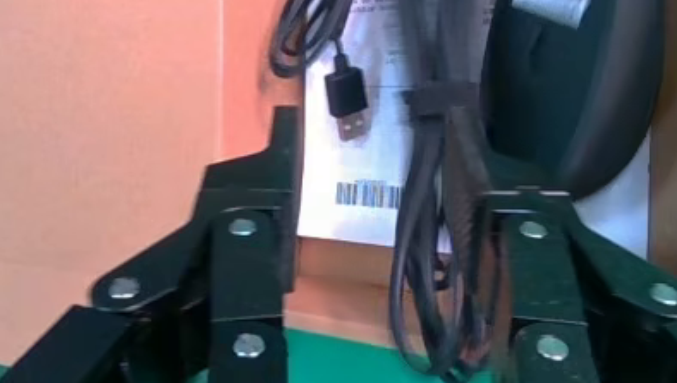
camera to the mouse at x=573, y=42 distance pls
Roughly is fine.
21 cm
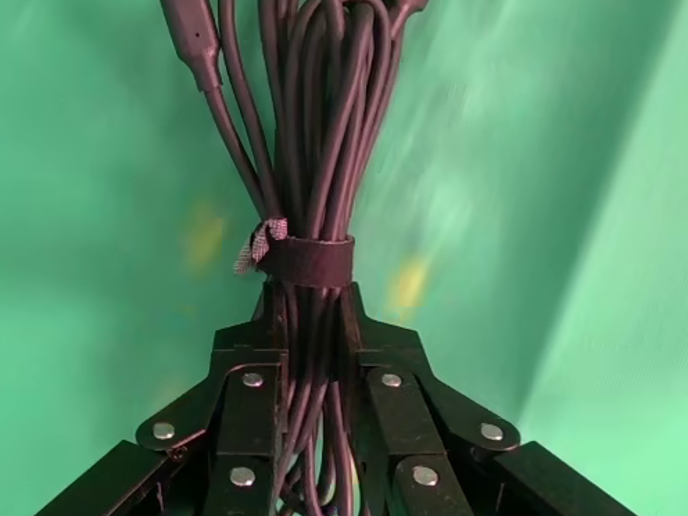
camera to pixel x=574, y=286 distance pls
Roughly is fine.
20 cm
